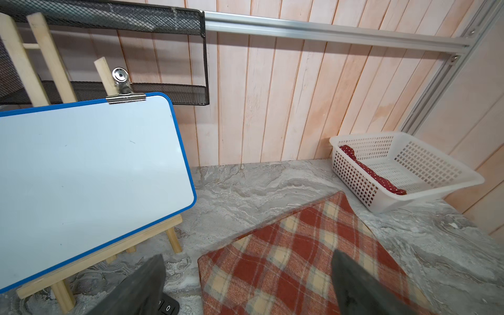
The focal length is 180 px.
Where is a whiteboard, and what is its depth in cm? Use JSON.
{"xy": [95, 174], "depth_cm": 26.7}
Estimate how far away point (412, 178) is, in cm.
60.1
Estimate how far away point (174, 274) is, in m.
0.34
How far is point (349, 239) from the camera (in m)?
0.40
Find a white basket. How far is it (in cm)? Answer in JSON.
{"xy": [417, 167], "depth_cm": 60.3}
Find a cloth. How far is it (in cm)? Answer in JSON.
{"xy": [266, 274], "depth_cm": 33.1}
